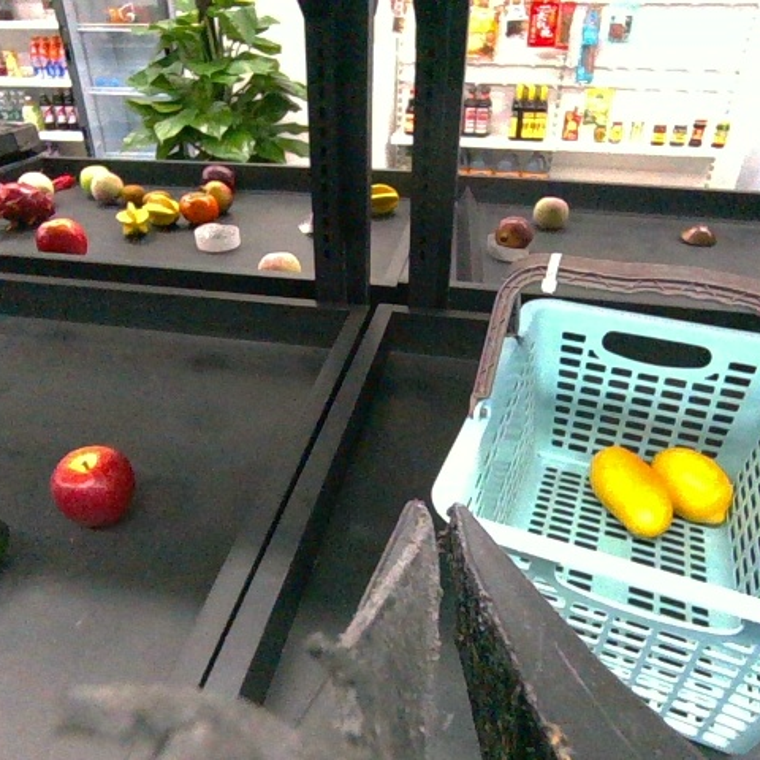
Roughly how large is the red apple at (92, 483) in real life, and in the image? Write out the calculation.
Physical size ~ 8.3 cm
Endpoints: (92, 445), (92, 528)
Size in the image = 528 - 445 = 83 px
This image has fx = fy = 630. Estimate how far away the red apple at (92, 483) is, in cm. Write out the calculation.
Distance from the camera = focal length * physical size / size in the image = 630 * 8.3 / 83 = 63.0 cm
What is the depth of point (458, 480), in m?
0.43
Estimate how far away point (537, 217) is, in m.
1.48
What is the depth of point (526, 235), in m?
1.33
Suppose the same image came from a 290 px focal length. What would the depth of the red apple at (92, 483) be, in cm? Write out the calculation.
Distance from the camera = focal length * physical size / size in the image = 290 * 8.3 / 83 = 29.0 cm
